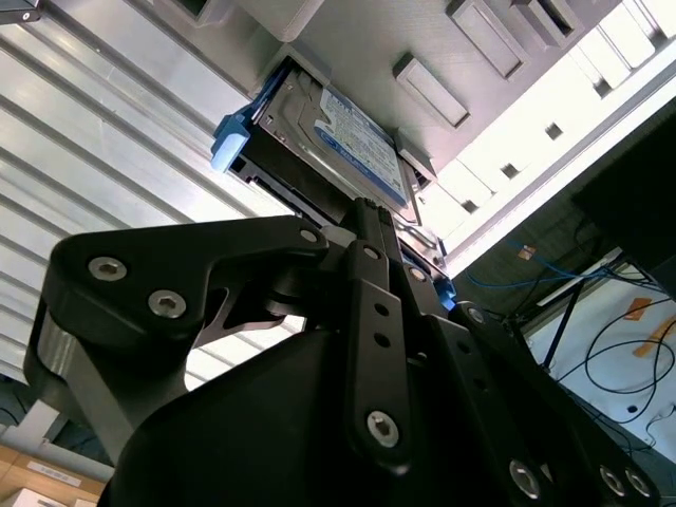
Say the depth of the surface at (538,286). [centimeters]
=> 134 centimeters from the camera.
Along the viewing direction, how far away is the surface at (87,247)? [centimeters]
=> I'd estimate 8 centimeters.
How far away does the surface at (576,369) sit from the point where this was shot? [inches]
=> That's 54 inches.
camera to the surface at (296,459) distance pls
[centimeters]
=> 6 centimeters from the camera.
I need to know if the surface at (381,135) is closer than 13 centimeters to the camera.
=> no
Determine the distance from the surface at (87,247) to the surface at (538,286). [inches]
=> Roughly 57 inches.
